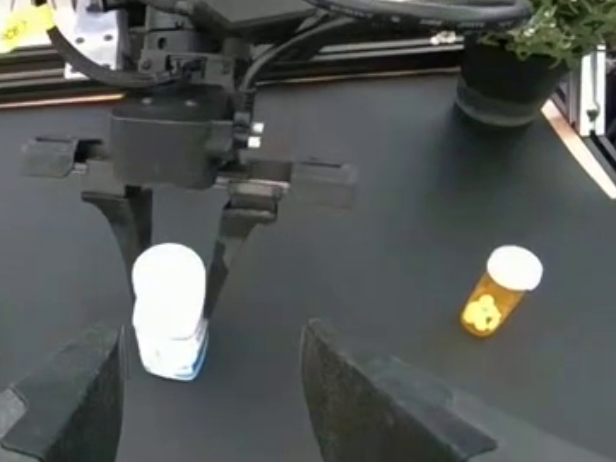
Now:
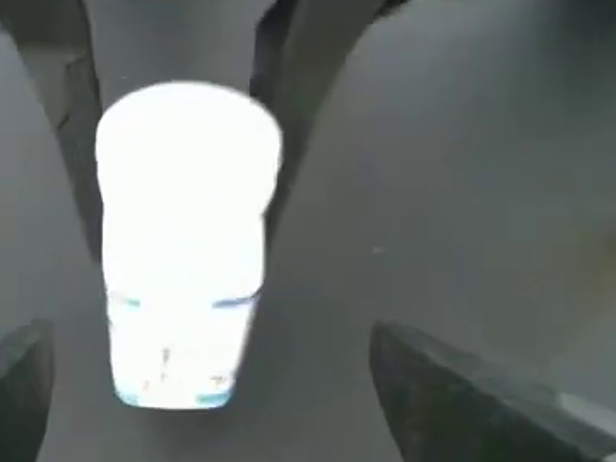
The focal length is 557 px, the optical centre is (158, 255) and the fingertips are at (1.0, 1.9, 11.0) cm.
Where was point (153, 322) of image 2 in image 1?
[164, 360]
